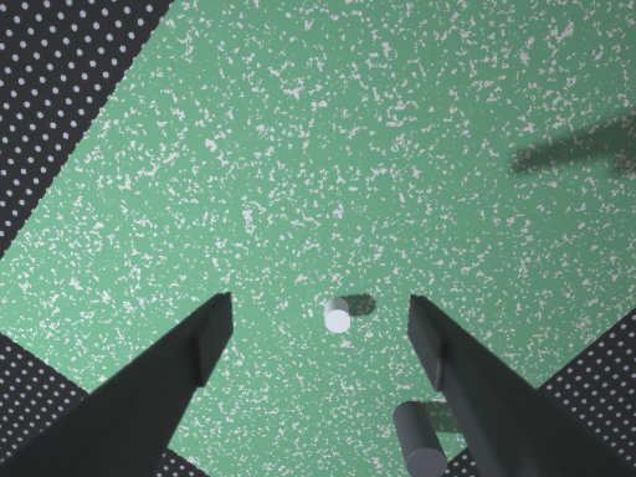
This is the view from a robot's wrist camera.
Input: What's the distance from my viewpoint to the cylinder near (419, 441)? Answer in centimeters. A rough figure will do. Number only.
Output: 31
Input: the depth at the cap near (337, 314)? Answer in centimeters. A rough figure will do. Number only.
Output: 30
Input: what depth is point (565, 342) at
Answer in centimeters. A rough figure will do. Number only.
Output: 34
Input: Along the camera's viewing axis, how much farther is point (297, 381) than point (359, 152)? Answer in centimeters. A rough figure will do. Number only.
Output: 6
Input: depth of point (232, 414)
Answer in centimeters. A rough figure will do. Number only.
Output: 37
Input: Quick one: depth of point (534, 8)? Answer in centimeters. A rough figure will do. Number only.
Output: 27
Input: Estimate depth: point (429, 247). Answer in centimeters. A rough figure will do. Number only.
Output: 32
